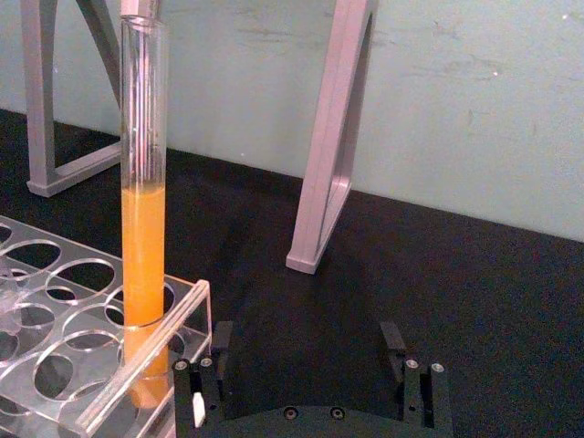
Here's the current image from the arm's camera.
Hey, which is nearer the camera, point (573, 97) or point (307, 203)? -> point (307, 203)
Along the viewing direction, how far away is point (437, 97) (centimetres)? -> 37.2 cm
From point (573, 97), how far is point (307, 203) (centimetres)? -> 28.0 cm
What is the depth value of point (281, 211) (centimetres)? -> 38.5 cm
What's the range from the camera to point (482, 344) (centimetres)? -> 25.5 cm
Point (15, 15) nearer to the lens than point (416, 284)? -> nope
